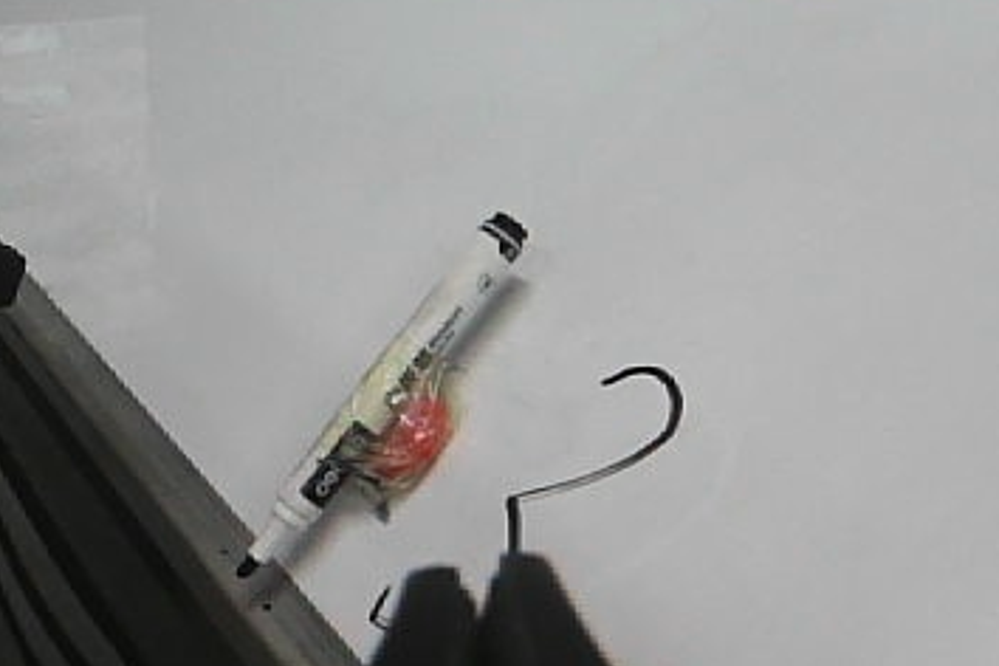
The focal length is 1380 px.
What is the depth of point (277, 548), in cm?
42.8
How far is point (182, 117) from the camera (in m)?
0.636
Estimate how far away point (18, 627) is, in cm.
74.4
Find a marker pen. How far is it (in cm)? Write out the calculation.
Pixel: (467, 292)
Endpoints: (240, 576), (518, 224)
Size in pixels = sqrt((518 - 240)^2 + (576 - 224)^2) = 449 px
True size ≈ 13.7 cm
Distance = focal length * true size / size in pixels = 1380 * 13.7 / 449 = 42.1 cm
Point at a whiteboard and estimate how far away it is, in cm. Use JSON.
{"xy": [893, 9], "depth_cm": 42.4}
